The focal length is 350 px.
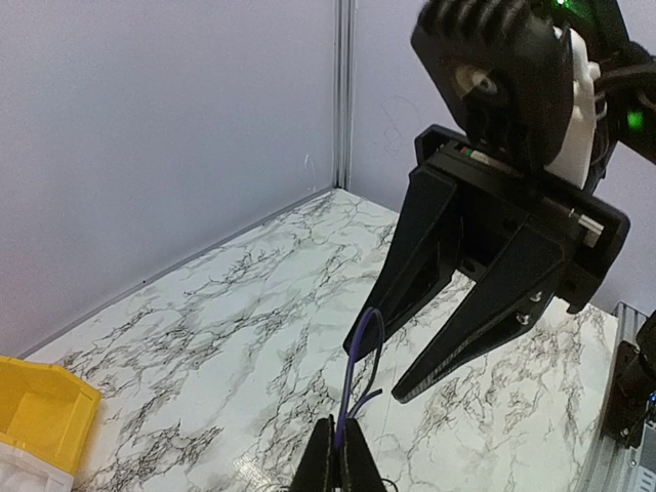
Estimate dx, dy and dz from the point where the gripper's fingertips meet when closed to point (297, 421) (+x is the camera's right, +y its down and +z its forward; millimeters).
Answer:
(-44, 146, 281)

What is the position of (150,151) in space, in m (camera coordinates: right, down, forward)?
(-0.303, -0.167, 0.498)

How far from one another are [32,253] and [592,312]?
94.9 centimetres

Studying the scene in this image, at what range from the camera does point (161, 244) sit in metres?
0.59

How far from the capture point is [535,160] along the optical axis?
0.09 metres

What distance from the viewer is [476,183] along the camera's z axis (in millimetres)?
123

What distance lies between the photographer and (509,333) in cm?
13.4

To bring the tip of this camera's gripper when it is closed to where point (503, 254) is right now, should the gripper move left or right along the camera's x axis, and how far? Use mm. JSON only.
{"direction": "right", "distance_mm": 57}

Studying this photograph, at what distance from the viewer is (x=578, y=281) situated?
11.6 cm

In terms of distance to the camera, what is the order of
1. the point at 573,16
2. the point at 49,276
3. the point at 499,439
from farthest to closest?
1. the point at 49,276
2. the point at 499,439
3. the point at 573,16

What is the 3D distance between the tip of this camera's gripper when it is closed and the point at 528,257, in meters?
0.08

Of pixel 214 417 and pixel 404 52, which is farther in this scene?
pixel 404 52

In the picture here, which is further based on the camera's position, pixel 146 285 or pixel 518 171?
pixel 146 285

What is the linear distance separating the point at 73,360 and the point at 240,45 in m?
0.60

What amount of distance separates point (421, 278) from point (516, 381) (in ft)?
1.23

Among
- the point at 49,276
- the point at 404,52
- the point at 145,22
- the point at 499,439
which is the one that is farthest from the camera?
the point at 404,52

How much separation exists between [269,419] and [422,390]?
1.037 feet

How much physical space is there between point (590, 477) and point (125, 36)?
34.02 inches

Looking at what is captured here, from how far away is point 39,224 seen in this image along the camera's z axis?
39.2 centimetres

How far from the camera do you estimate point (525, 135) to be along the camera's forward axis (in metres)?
0.08

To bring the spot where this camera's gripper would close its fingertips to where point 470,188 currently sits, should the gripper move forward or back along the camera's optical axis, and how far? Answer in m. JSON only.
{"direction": "forward", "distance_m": 0.032}

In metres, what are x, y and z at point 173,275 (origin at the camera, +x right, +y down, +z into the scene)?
(-0.293, 0.041, 0.585)

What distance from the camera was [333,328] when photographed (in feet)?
1.62

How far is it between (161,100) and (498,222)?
1.775 ft

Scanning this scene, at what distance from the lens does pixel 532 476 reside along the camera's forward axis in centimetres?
29.7

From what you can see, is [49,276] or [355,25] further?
[355,25]

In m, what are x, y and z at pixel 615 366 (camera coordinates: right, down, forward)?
(0.445, 0.180, 0.402)
